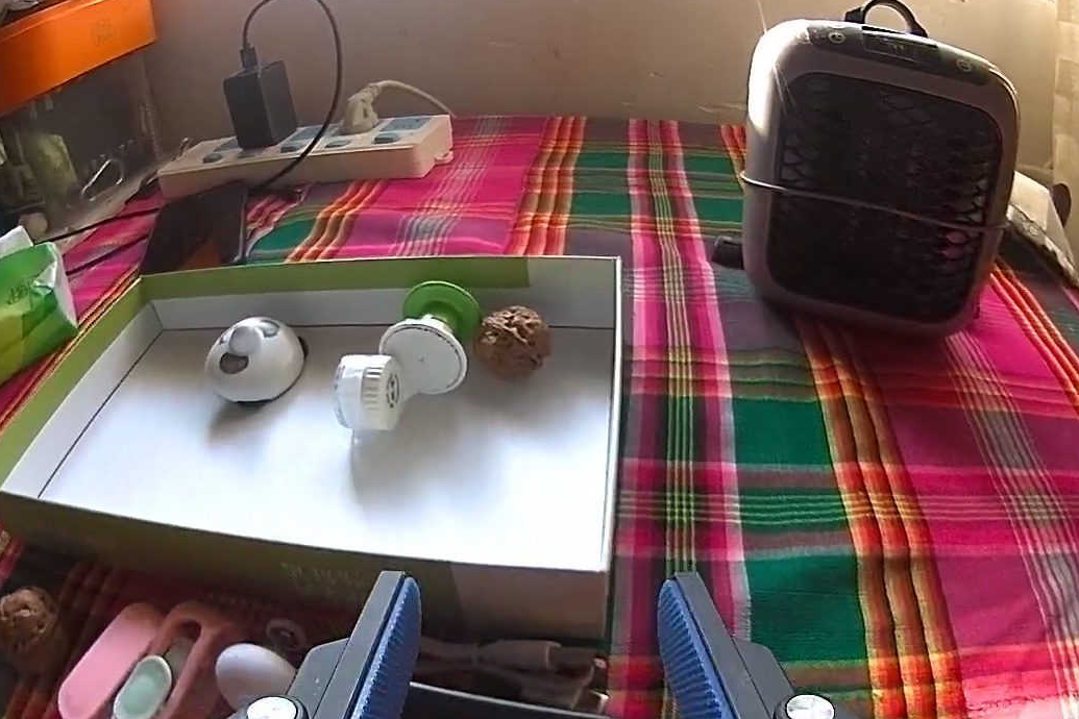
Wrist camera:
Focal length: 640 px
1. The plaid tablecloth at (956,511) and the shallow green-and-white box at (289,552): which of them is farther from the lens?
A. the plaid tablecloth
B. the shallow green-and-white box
A.
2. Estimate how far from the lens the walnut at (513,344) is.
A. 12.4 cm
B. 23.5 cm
B.
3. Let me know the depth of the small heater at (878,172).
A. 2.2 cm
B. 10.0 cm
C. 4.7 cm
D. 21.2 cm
D.
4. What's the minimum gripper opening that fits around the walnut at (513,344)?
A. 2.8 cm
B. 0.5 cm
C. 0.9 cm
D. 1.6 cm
A.
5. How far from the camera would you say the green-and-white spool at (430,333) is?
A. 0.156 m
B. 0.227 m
B.
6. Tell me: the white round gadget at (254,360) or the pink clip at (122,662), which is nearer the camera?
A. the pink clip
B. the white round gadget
A.
